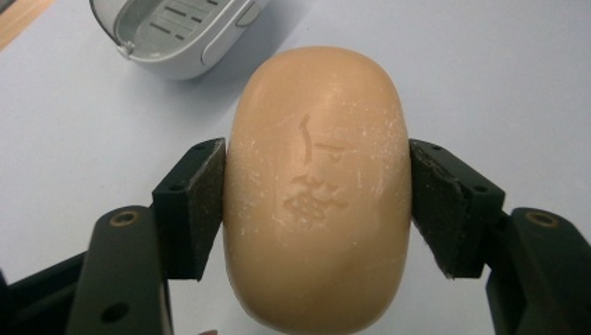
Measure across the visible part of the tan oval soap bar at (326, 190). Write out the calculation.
Real size ≈ 5.4 cm
Opposite edges: (225, 190), (410, 190)
Size in pixels = 410 − 225 = 185 px
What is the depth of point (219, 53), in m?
0.193
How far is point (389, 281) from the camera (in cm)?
8.2
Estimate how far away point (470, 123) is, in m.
0.205
